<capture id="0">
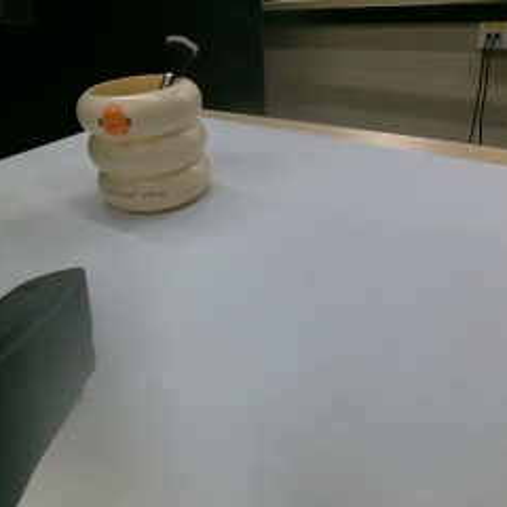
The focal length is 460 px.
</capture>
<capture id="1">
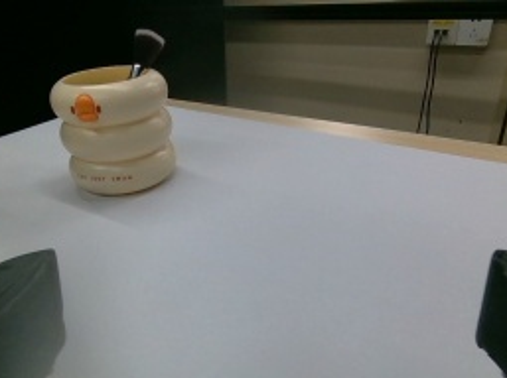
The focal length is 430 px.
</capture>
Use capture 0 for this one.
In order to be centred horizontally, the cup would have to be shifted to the right.
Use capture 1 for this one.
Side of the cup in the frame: left.
